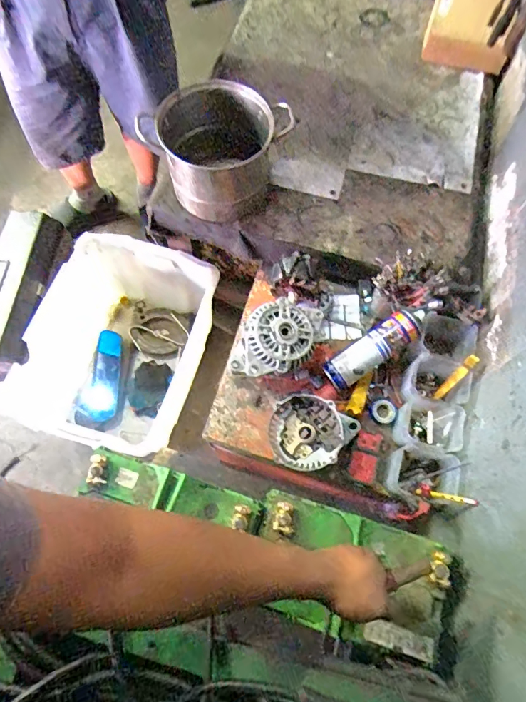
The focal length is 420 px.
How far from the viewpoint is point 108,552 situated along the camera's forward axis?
344 millimetres

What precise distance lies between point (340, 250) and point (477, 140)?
49.2 cm

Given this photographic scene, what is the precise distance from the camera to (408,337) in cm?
84.5

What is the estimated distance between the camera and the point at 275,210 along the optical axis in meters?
0.98

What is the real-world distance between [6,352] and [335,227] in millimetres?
1007

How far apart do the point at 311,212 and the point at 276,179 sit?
131mm

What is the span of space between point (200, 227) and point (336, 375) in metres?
0.50

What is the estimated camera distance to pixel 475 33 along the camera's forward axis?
1144 mm

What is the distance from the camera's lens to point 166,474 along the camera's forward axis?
704 mm

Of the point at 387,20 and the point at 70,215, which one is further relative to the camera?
the point at 70,215

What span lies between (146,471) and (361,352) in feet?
1.52

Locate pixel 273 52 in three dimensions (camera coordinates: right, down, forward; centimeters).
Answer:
(3.1, -89.2, 126.2)

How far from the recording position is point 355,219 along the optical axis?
3.211 ft

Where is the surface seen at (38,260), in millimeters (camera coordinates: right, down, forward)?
(-713, -287, 1343)

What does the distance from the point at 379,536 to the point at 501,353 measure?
390mm

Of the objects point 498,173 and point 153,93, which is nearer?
point 498,173

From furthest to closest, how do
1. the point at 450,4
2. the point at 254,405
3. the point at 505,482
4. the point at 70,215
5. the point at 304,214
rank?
the point at 70,215 → the point at 450,4 → the point at 304,214 → the point at 254,405 → the point at 505,482

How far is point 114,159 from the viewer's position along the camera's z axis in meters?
1.58

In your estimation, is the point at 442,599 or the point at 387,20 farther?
the point at 387,20

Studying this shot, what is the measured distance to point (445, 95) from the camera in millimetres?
1139

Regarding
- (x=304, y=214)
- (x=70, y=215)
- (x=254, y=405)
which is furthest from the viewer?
(x=70, y=215)

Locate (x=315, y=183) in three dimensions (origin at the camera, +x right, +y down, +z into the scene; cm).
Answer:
(12.7, -40.5, 102.4)

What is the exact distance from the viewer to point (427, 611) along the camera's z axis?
640 mm
